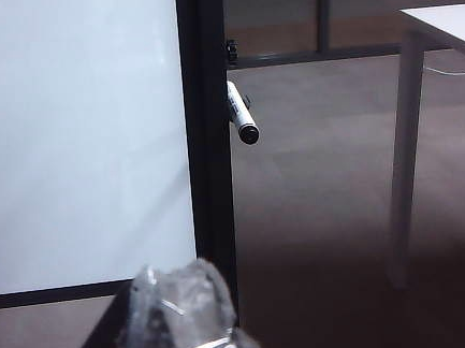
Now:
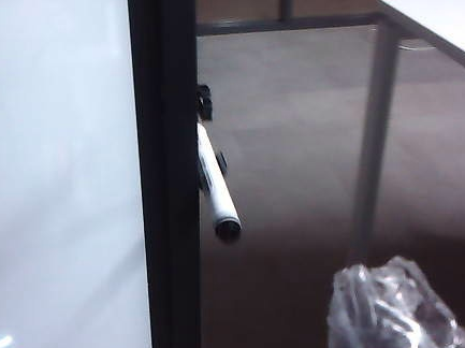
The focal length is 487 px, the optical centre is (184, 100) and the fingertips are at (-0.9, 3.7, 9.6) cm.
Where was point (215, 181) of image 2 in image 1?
[241, 109]
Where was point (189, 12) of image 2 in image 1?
out of view
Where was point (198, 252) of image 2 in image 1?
[230, 164]
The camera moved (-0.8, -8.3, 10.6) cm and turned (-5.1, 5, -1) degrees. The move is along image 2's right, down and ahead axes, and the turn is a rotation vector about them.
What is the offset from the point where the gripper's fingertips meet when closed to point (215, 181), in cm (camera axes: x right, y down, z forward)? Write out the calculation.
Match in image 1: (241, 109)
Lens distortion: small
Corrected for the turn = (241, 109) rotated by (5.1, -5, 1) degrees = (199, 66)
Shift in y = 66 - 181 = -115 px
Pixels from centre = 66 - 100 = -34 px
Depth = (focal length * move down - pixels from centre * move ahead) / shift = (487 * (-8.3) - (-34) * 10.6) / (-115) = (-4042.1 - (-360.4)) / (-115) = -3681.7 / (-115) = 32.0 cm
Right of the camera = (x - centre x) * depth / focal length = (215 - 184) * 32.0 / 487 = 2.0 cm
Down from the camera = (y - centre y) * depth / focal length = (181 - 100) * 32.0 / 487 = 5.3 cm
Offset = (right, down, depth) - fingertips = (2.0, 5.3, 32.0) - (-0.9, 3.7, 9.6) = (2.9, 1.6, 22.4) cm
If I closed now, would that point be between the fingertips? no
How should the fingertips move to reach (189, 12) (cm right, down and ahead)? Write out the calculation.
Match in image 1: out of view, so can't triangulate
Depth by eye ≈ 27.8 cm
Right of the camera = (x - centre x) * depth / focal length = (189 - 184) * 27.8 / 487 = 0.3 cm
Down from the camera = (y - centre y) * depth / focal length = (12 - 100) * 27.8 / 487 = -5.0 cm
Offset = (right, down, depth) - fingertips = (0.3, -5.0, 27.8) - (-0.9, 3.7, 9.6) = (1.2, -8.7, 18.2) cm
If I closed now, would that point be between the fingertips? no
